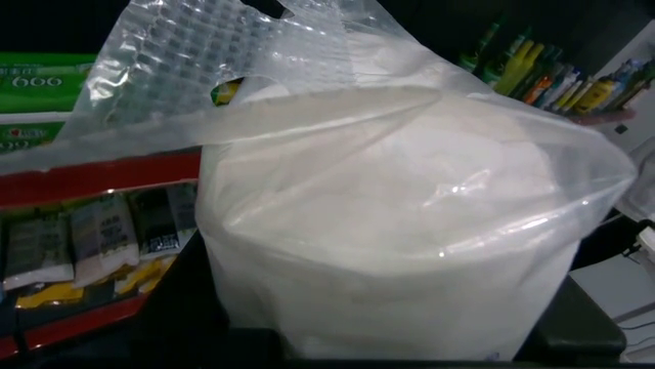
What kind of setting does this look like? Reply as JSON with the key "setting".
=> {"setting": "indoor area with packaged goods, like a shop"}
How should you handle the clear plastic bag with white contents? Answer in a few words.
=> Grip gently to avoid tearing it
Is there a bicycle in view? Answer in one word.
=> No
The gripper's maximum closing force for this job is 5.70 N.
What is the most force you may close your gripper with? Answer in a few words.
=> 5.70 N
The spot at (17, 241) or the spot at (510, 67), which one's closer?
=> spot at (17, 241)
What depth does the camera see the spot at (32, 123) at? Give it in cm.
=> 29.7
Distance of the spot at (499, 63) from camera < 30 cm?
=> No
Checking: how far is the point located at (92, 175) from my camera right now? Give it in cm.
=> 37.2
